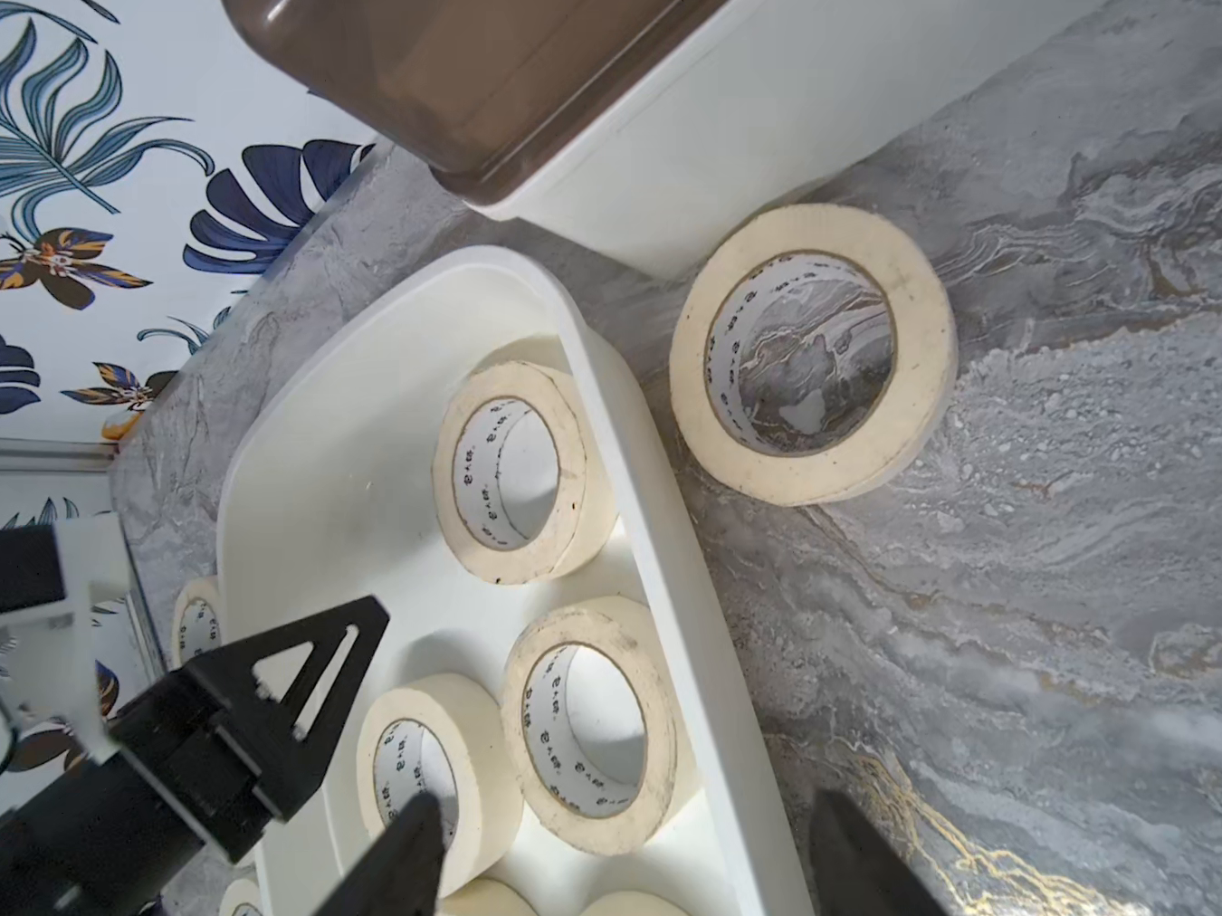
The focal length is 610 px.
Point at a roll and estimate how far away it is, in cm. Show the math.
Pixel: (801, 244)
Edges: (684, 310), (943, 402)
Span in pixels = √((943 - 684)² + (402 - 310)²) = 275 px
True span ≈ 11.6 cm
Distance = focal length · true span / span in pixels = 610 · 11.6 / 275 = 25.7 cm
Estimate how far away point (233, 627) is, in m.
0.40
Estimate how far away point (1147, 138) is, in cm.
22.1
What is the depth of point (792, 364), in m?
0.29
